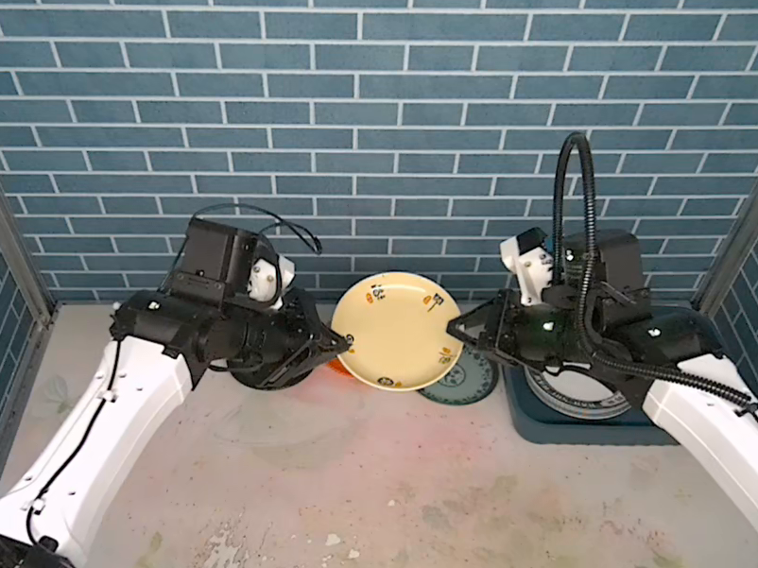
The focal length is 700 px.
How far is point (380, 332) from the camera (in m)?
0.806
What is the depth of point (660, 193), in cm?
111.1
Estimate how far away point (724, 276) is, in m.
1.204
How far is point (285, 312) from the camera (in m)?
0.720
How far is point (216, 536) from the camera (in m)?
0.962
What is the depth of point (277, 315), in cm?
71.0
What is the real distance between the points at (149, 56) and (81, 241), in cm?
36.7
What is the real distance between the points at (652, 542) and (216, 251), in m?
0.719
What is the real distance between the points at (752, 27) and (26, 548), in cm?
103.8
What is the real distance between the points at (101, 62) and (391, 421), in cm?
65.8
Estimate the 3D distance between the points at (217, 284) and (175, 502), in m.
0.480
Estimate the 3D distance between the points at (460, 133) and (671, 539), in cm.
65.0
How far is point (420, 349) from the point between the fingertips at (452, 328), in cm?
4.4
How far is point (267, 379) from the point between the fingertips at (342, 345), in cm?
10.4
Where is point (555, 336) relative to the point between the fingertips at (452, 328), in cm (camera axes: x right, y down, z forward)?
8.5, 1.5, -11.7
